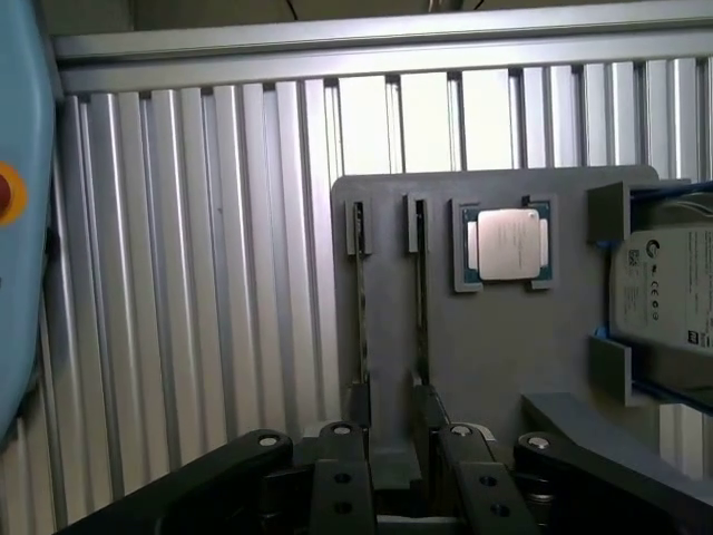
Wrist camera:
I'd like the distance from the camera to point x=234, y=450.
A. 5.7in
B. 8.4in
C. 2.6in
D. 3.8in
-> D
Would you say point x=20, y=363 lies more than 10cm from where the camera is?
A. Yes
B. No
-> A
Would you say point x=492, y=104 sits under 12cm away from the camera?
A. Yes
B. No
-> B
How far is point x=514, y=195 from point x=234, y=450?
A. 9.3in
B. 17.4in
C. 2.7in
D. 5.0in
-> A
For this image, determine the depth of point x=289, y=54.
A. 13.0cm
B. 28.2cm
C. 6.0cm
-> B
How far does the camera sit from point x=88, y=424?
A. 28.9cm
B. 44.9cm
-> A
